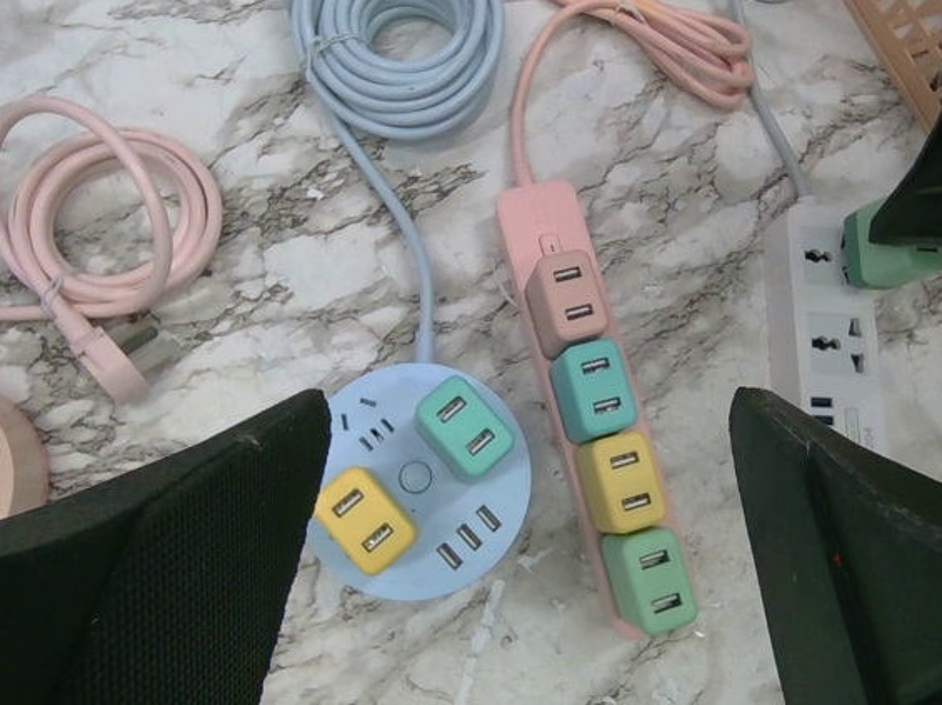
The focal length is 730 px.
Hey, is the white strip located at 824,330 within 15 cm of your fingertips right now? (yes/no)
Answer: No
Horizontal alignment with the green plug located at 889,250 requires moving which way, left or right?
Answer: Right
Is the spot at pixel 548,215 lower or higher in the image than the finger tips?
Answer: Higher
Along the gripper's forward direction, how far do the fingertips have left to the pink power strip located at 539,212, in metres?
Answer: 0.20 m
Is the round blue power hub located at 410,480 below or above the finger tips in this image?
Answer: Below
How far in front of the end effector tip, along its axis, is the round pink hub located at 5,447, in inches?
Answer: 3 in
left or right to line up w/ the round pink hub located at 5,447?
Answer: Left
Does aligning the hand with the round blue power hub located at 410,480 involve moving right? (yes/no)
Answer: No
